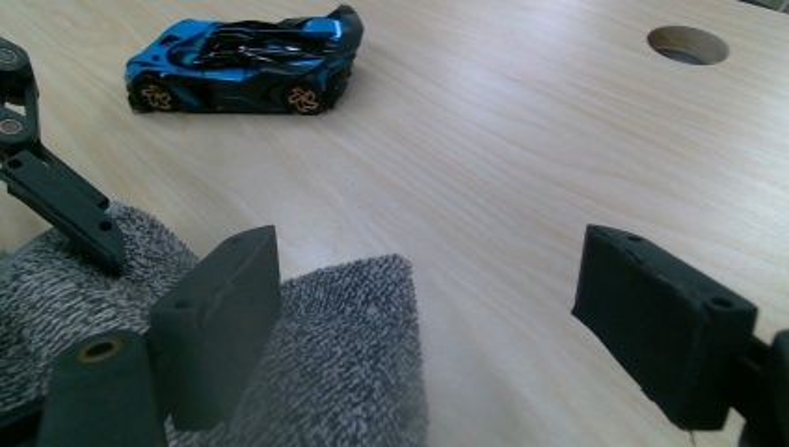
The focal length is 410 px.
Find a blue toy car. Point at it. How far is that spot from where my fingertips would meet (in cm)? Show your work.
Where the fingertips would meet: pixel (425, 246), depth ≈ 11.2 cm
Blue toy car: pixel (242, 62), depth ≈ 22.8 cm
Forward = object depth - fingertip depth = 22.8 - 11.2 = 11.6 cm
Right of the fingertips ≈ -9.4 cm
Down from the fingertips ≈ -9.7 cm
Distance = √(forward² + right² + down²) = √(11.6² + (-9.4)² + (-9.7)²) = 17.8 cm
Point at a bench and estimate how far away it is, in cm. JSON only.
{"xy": [521, 157], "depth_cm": 21.2}
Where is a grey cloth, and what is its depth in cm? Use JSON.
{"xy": [343, 373], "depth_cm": 10.3}
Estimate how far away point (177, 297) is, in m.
0.060
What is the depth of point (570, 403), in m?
0.140
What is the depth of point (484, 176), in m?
0.206
